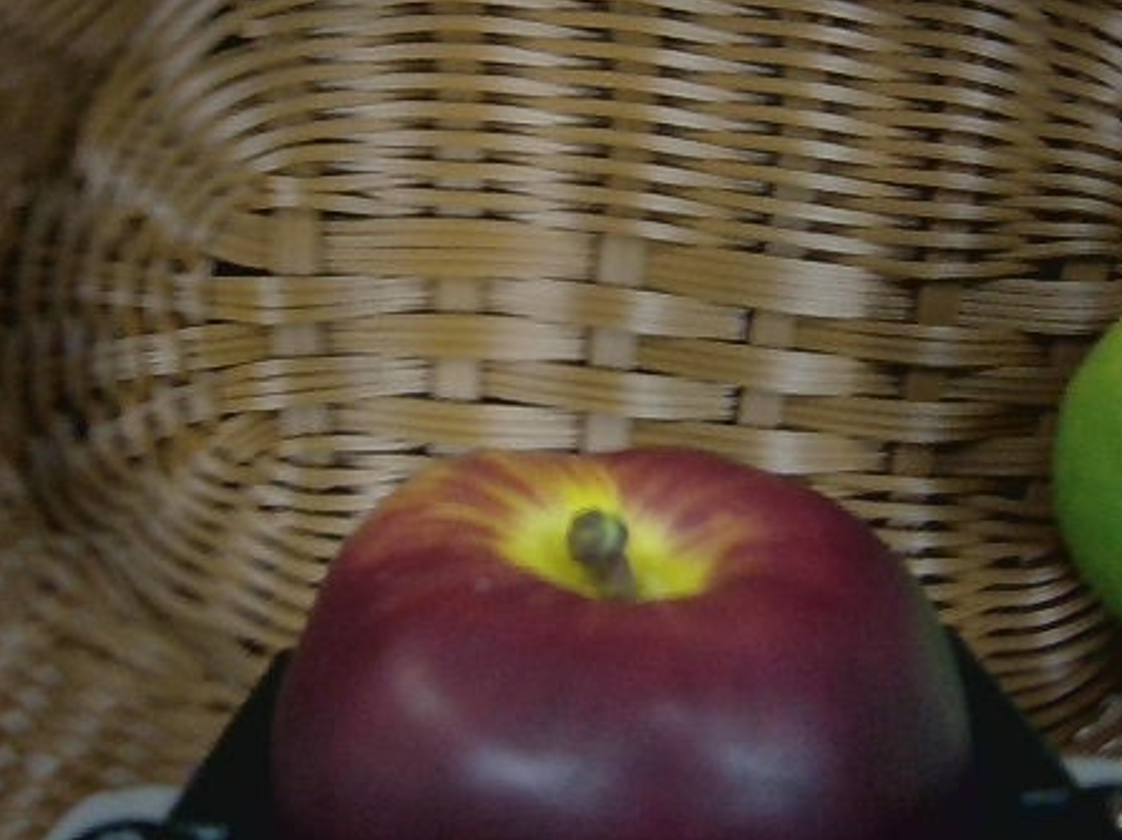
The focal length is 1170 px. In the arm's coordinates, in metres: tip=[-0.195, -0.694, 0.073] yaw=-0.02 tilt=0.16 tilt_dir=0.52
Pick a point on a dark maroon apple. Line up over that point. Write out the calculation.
Dark maroon apple: at (620, 687)
Where the gripper would land: (533, 539)
Gap right in the image ≈ -0.008 m, after correcting for the viewing angle (in raw pixels, the point is right of the landing spot)
Gap up in the image ≈ 0.019 m, after correcting for the viewing angle (in raw pixels, the point is below the landing spot)
Image right, in the arm's axes = (cos(yaw), sin(yaw)) = (cos(-0.02), sin(-0.02)) = (1.000, -0.020)
Image up, in the arm's axes = (-sin(yaw), cos(yaw)) = (0.020, 1.000)
Move = gap right × image right + gap up × image up = -0.008 × (1.000, -0.020) + 0.019 × (0.020, 1.000) = (-0.008, 0.019) m
Goal = tip + move = (-0.195, -0.694) + (-0.008, 0.019) = (-0.203, -0.675) m
Distance to move = √((-0.008)² + 0.019²) = 0.021 m
Lined up to begin with (within 0.02 m)? 0.021 ≥ 0.02, so no
